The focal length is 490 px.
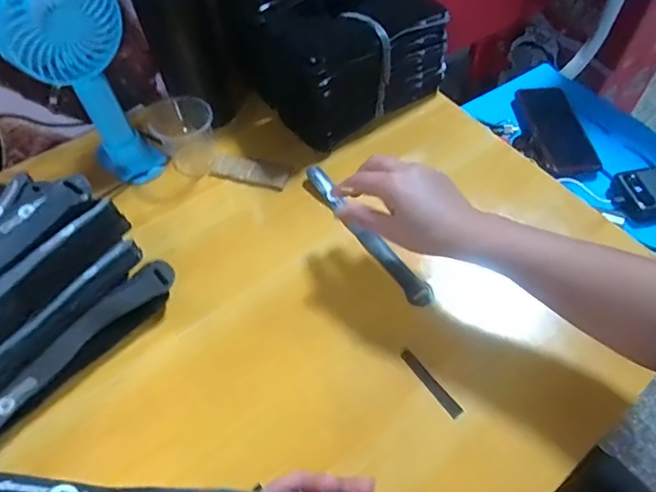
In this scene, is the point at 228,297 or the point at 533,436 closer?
the point at 533,436

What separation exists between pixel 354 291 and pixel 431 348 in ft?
0.30

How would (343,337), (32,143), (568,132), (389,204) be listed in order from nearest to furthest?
1. (389,204)
2. (343,337)
3. (32,143)
4. (568,132)

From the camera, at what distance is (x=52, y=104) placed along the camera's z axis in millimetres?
613

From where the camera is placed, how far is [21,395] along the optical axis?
40.7cm

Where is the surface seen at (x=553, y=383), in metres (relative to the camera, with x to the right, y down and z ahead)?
(0.204, 0.124, 0.428)

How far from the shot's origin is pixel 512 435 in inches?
16.09

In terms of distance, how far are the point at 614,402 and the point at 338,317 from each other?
0.26 metres

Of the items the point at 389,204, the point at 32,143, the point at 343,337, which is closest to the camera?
the point at 389,204

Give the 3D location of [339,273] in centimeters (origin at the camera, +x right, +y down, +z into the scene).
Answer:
(1.3, 2.8, 49.3)

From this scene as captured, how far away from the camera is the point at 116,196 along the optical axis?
56.9 cm

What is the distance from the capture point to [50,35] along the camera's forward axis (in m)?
0.46

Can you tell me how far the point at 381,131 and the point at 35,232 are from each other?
1.391 ft

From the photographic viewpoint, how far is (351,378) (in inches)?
17.70

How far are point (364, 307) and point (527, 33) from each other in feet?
3.69

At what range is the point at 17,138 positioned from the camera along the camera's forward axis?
0.62 meters

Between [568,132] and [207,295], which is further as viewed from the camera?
[568,132]

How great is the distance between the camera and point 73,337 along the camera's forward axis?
43.1 cm

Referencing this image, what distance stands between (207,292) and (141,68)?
33.6cm

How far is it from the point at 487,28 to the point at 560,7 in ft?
0.71

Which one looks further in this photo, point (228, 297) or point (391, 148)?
point (391, 148)

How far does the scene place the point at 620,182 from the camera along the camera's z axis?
66.7 cm

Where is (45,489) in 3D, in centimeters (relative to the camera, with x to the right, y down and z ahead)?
(-14.0, 12.2, 26.3)
